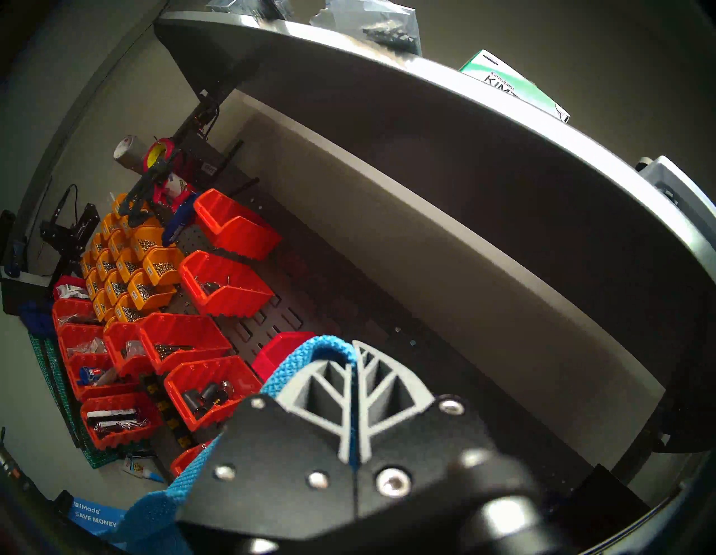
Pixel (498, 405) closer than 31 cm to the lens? no
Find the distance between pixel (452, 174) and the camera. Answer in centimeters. 35.0
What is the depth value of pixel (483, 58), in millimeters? 245
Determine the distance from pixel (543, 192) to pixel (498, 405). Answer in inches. 13.7
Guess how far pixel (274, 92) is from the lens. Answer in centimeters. 54.4
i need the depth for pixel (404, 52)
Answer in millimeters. 235
